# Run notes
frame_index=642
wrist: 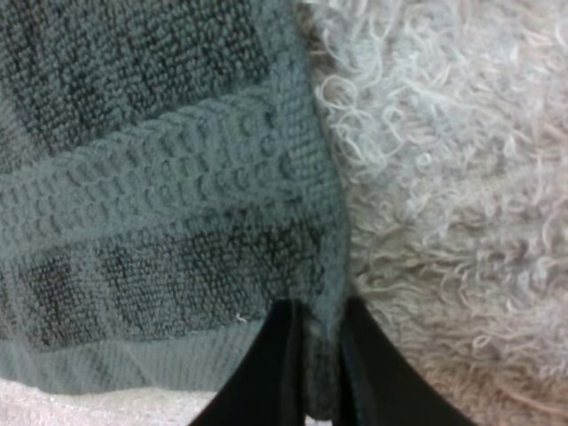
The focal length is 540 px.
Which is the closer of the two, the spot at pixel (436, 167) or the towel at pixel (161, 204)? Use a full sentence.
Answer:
When the spot at pixel (436, 167) and the towel at pixel (161, 204) are compared by distance to the camera, the closer is the spot at pixel (436, 167).
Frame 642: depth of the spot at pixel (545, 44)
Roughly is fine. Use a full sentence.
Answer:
The range from the camera to the spot at pixel (545, 44) is 0.08 m.
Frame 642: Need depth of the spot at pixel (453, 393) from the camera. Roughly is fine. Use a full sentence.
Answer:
From the lens, the spot at pixel (453, 393) is about 0.12 m away.
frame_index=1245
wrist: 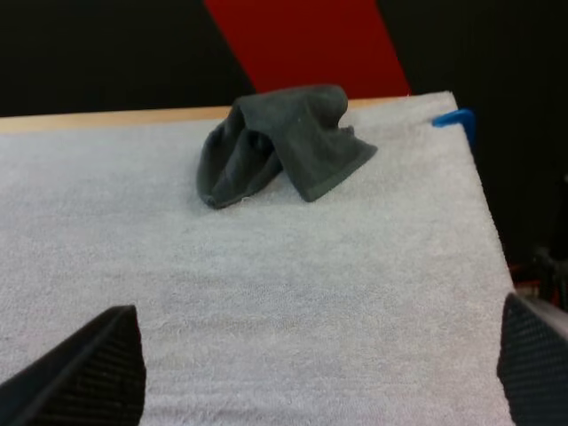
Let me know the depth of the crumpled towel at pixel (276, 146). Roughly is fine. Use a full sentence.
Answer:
The crumpled towel at pixel (276, 146) has a depth from the camera of 0.62 m.
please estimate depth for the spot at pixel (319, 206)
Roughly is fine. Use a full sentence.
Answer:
As far as I can tell, the spot at pixel (319, 206) is 0.61 m from the camera.
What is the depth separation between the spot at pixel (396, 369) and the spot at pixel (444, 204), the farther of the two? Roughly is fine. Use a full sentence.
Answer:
From the viewpoint, the spot at pixel (444, 204) is farther than the spot at pixel (396, 369) by approximately 0.15 m.
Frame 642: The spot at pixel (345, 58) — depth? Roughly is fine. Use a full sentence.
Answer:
The picture puts the spot at pixel (345, 58) at a depth of 0.10 m.
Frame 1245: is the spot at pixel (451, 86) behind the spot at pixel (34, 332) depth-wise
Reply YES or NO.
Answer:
YES
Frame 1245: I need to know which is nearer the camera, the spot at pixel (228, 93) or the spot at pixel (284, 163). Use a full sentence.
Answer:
Measured from the camera, the closer of the spot at pixel (228, 93) and the spot at pixel (284, 163) is the spot at pixel (284, 163).
